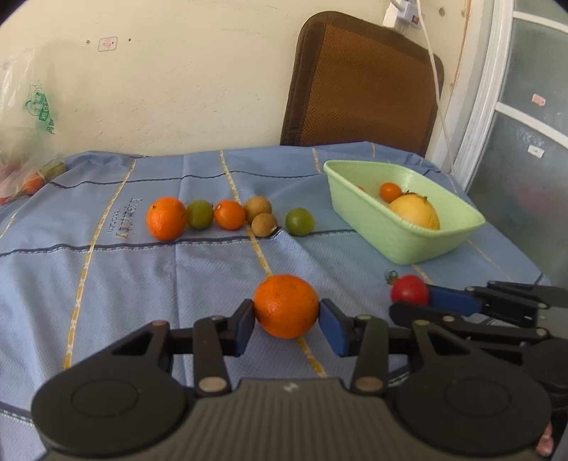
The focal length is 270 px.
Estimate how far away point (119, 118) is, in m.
0.34
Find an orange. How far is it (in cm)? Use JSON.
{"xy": [285, 305], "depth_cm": 13.8}
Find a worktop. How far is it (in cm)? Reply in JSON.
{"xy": [106, 283], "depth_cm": 16.7}
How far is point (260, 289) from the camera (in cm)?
14.9
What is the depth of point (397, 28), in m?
0.34
